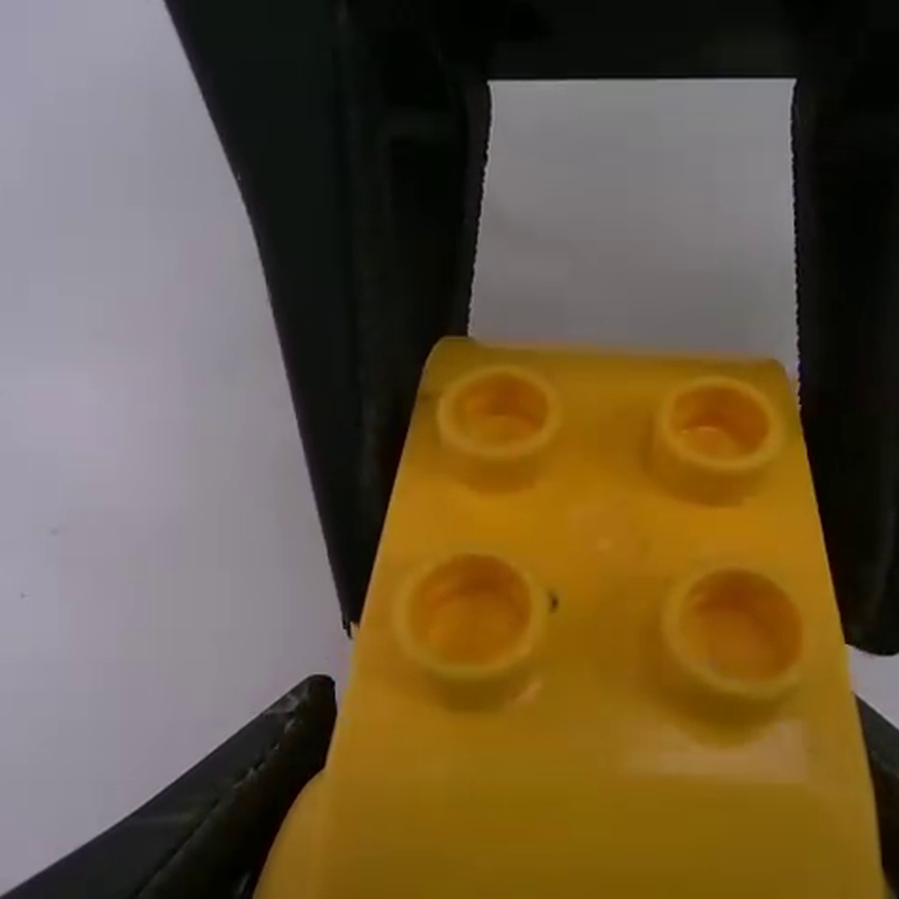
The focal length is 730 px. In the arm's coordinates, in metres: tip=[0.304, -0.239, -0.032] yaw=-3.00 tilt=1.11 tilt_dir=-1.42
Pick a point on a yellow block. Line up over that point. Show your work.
Yellow block: at (598, 703)
Where the gripper would land: (557, 721)
Offset right in the image ≈ 0.004 m
Offset up in the image ≈ -0.015 m, after correcting for the viewing angle (in raw pixels, the point is above the landing spot)
Image right, in the arm's axes = (cos(yaw), sin(yaw)) = (cos(-3.00), sin(-3.00)) = (-0.990, -0.141)
Image up, in the arm's axes = (-sin(yaw), cos(yaw)) = (0.141, -0.990)
Move = offset right × image right + offset up × image up = 0.004 × (-0.990, -0.141) + (-0.015) × (0.141, -0.990) = (-0.006, 0.014) m
New position = tip + move = (0.304, -0.239) + (-0.006, 0.014) = (0.298, -0.225) m
Distance to move = √((-0.006)² + 0.014²) = 0.015 m
Lined up to begin with (within 0.02 m)? 0.015 < 0.02, so yes
